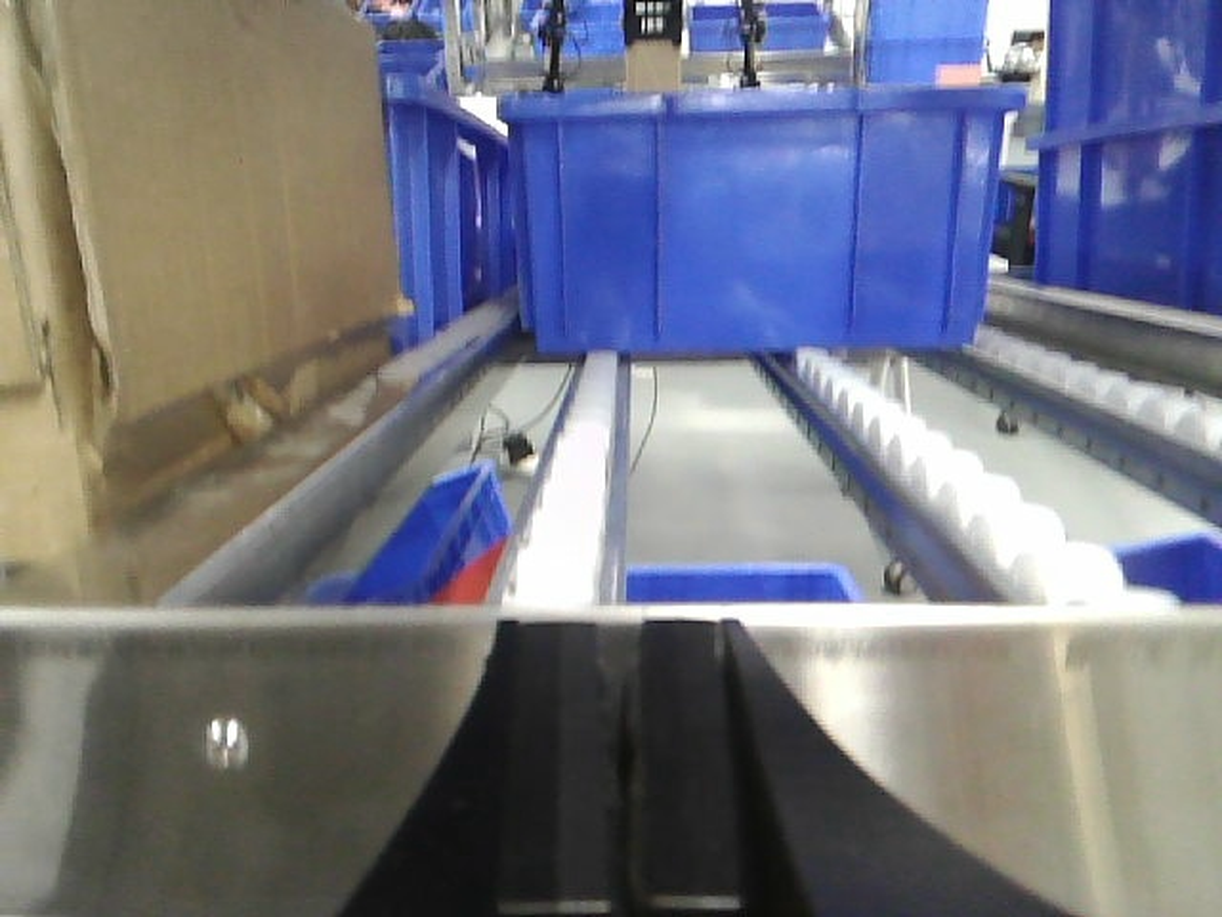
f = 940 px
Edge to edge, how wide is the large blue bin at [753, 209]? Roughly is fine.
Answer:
Approximately 177 mm
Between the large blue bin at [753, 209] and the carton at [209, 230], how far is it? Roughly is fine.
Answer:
Approximately 425 mm
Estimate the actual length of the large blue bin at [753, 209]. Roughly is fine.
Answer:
Approximately 339 mm
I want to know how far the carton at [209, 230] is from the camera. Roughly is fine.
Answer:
Approximately 318 mm
